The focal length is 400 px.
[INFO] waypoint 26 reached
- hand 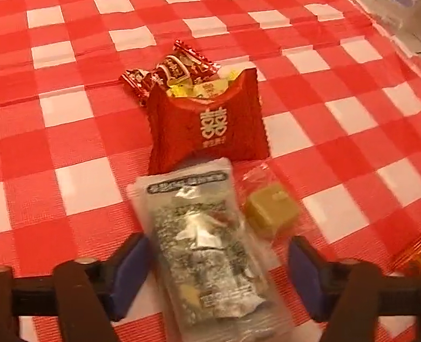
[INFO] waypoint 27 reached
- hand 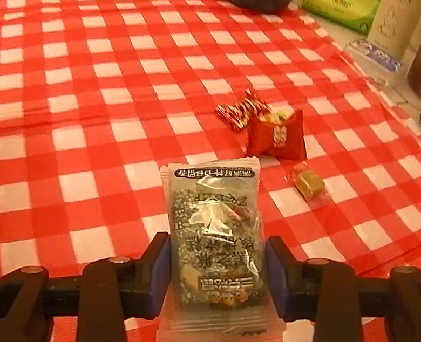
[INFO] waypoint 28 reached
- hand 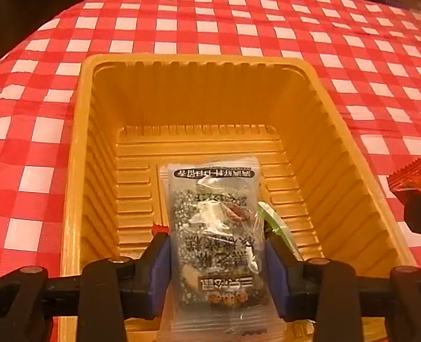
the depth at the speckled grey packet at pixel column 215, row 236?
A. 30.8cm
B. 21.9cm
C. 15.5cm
C
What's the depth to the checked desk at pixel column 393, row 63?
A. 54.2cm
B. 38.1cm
A
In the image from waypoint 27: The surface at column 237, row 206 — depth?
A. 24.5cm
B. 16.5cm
B
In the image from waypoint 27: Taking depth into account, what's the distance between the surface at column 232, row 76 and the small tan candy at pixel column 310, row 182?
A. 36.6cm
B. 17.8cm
B
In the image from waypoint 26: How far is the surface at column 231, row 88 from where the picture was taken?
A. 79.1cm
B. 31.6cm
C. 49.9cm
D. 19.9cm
D
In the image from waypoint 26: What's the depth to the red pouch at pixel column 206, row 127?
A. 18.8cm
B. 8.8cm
A
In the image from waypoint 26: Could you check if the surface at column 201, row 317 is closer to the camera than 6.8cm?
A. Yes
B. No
B
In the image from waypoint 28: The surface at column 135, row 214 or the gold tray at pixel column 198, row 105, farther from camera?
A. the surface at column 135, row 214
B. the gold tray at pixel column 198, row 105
B
